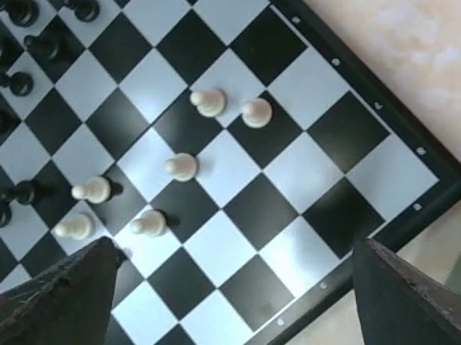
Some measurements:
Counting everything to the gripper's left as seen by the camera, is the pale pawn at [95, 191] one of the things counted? yes
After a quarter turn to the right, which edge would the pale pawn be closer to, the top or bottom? top
